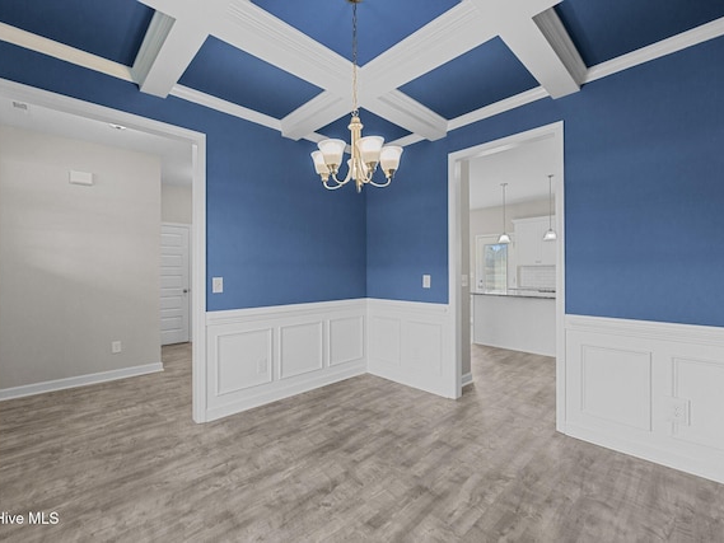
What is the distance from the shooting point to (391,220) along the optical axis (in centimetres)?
427

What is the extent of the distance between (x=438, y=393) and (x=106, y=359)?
13.2 feet

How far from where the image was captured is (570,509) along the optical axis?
198cm

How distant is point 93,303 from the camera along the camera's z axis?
4.09 m

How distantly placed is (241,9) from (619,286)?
3.14 m

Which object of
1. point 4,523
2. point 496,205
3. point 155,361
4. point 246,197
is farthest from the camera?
point 496,205

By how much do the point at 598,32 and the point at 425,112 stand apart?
1.39 metres

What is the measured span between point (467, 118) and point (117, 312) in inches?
185

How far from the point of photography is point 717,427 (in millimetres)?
2292

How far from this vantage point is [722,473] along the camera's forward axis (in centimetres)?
225

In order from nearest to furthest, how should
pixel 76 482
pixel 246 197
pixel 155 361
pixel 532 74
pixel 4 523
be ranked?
pixel 4 523
pixel 76 482
pixel 532 74
pixel 246 197
pixel 155 361

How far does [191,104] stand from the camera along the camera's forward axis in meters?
2.97

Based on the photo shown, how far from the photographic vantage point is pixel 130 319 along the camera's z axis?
437 centimetres

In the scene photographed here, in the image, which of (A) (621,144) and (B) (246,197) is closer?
(A) (621,144)

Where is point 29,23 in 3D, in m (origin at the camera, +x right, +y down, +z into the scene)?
(-2.08, -1.55, 2.08)

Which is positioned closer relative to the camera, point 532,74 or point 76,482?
point 76,482

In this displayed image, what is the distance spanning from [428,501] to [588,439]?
1.57m

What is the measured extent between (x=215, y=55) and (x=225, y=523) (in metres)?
2.98

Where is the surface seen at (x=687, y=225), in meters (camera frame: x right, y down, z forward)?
(2.17, -0.31, 2.38)

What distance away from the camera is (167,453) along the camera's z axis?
2.49 m

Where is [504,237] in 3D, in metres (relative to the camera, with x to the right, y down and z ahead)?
(3.27, -0.80, 8.07)

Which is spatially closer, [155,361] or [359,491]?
[359,491]

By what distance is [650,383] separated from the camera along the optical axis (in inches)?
99.4
